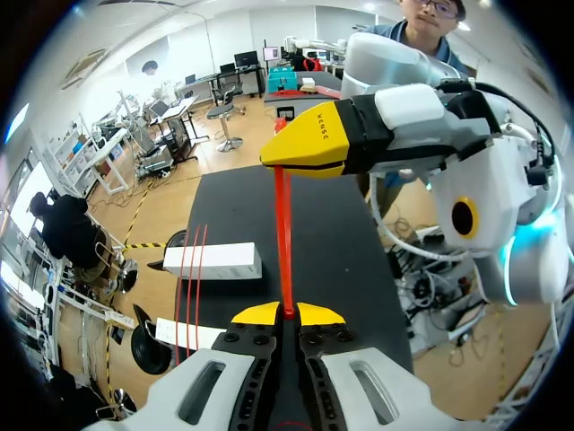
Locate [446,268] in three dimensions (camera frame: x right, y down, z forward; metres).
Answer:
(1.039, 0.315, 0.931)

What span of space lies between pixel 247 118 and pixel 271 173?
278.9cm

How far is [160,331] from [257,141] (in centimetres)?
252.7

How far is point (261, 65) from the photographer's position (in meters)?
3.22

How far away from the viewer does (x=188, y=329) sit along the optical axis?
13.70 inches

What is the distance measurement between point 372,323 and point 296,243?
33.9 cm

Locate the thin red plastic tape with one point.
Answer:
(282, 224)

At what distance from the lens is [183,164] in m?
2.28

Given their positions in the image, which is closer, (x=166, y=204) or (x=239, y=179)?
(x=239, y=179)

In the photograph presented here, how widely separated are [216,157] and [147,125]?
1.34 m

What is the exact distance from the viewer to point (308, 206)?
2.254 ft

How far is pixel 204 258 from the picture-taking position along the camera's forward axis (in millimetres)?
460

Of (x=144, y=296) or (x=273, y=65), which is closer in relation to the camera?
(x=144, y=296)

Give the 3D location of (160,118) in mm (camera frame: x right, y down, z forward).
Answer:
(-1613, -1277, 1661)

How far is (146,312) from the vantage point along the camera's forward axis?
1.15 metres

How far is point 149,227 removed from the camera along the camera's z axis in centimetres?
166.2

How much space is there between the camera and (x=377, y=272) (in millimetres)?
525

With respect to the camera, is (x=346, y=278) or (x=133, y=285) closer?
(x=346, y=278)
